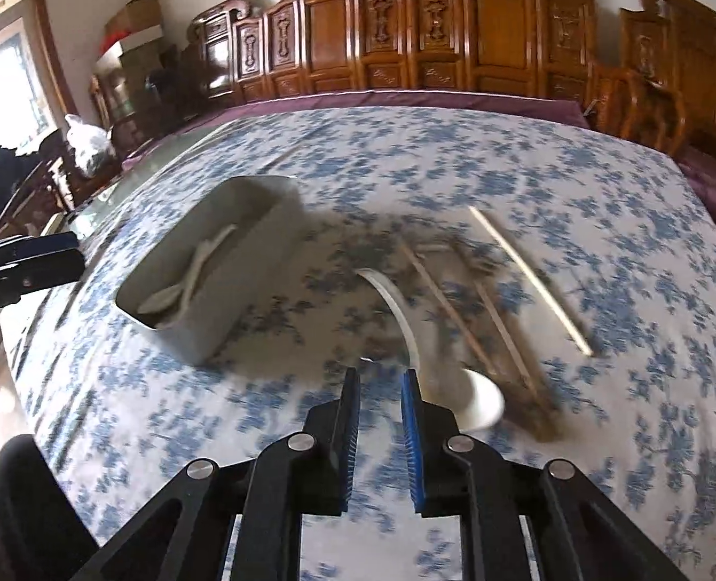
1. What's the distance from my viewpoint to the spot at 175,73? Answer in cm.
Around 144.5 centimetres.
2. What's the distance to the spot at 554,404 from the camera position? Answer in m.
Around 0.180 metres.
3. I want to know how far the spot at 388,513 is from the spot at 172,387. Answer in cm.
Around 20.3 centimetres.
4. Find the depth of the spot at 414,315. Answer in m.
Around 0.252 metres.
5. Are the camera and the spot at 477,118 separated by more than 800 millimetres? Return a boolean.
False
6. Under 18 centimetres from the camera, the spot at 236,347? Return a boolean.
False
